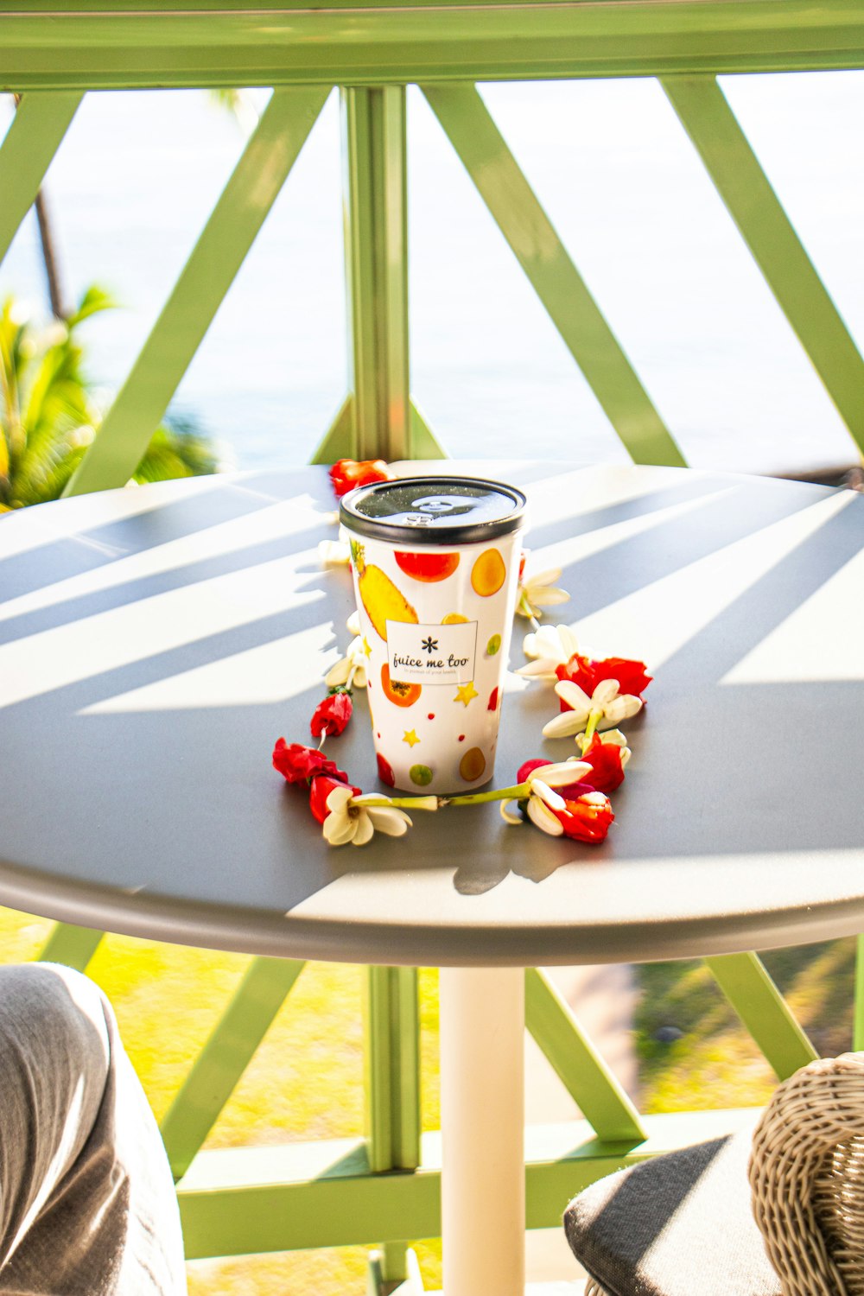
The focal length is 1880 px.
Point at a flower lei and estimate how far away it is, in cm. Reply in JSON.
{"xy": [537, 778], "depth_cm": 92.3}
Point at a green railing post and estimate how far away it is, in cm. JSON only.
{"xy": [378, 285], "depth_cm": 166.0}
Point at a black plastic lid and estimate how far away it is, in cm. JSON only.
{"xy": [434, 510], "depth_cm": 91.9}
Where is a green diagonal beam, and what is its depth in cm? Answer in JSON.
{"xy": [200, 288], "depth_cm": 164.6}
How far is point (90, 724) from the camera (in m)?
1.036
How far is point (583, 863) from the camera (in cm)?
89.1
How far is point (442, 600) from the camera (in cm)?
90.3
